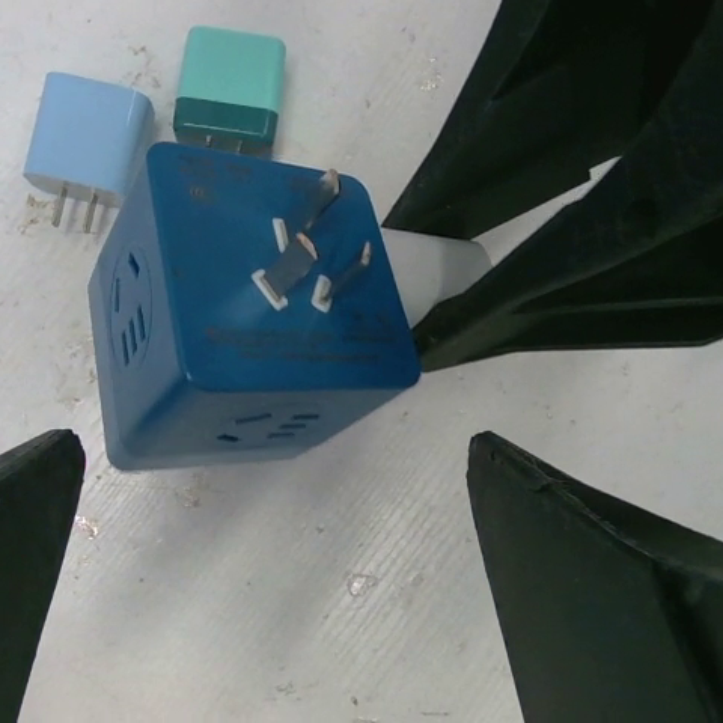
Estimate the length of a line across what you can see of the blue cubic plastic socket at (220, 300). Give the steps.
True size ~ 7.6 cm
Opposite edges: (92, 315), (393, 282)
Size in pixels = sqrt((393 - 92)**2 + (315 - 282)**2) = 303 px
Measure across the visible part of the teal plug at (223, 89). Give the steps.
True size ~ 4.0 cm
Opposite edges: (179, 82), (280, 98)
Size in pixels = sqrt((280 - 179)**2 + (98 - 82)**2) = 102 px
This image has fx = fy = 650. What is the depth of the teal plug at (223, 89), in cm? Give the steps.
Depth = focal length * true size / size in pixels = 650 * 4.0 / 102 = 25.5 cm
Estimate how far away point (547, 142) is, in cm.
16.9
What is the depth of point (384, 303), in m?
0.153
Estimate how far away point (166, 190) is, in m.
0.136
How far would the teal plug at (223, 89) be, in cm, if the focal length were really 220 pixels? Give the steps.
Depth = focal length * true size / size in pixels = 220 * 4.0 / 102 = 8.6 cm
